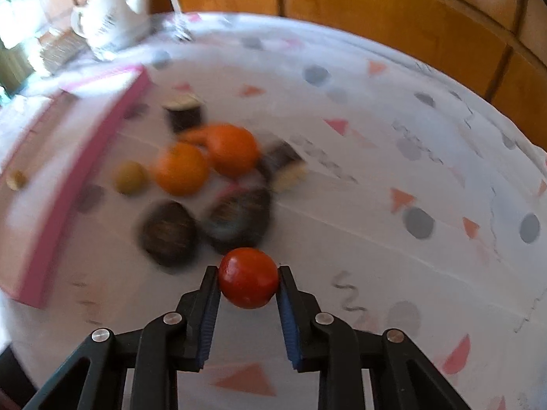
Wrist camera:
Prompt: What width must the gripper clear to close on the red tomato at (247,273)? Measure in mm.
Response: Maybe 28 mm.

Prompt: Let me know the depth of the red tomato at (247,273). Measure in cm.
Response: 10 cm.

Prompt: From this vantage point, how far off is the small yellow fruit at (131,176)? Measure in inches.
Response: That's 7 in.

